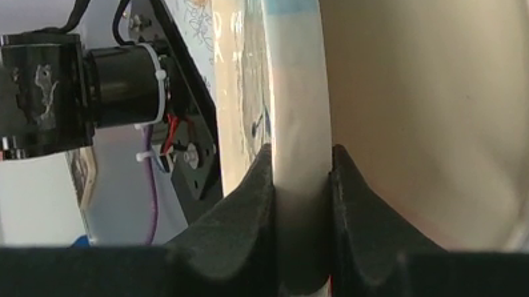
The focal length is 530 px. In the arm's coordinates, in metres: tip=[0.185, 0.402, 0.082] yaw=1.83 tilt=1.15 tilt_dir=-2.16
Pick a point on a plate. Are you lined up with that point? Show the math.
Plate: at (440, 64)
Going straight down, the gripper lands at: (454, 132)
Gap right in the picture ≈ -0.006 m
Gap up in the picture ≈ 0.023 m
Picture right, in the arm's axes = (cos(yaw), sin(yaw)) = (cos(1.83), sin(1.83)) = (-0.256, 0.967)
Picture up, in the arm's axes = (-sin(yaw), cos(yaw)) = (-0.967, -0.256)
Move = gap right × picture right + gap up × picture up = -0.006 × (-0.256, 0.967) + 0.023 × (-0.967, -0.256) = (-0.021, -0.012) m
Target = tip + move = (0.185, 0.402) + (-0.021, -0.012) = (0.164, 0.390) m
Distance to move = √((-0.021)² + (-0.012)²) = 0.024 m
Lined up (within 0.02 m)? 0.024 ≥ 0.02, so no
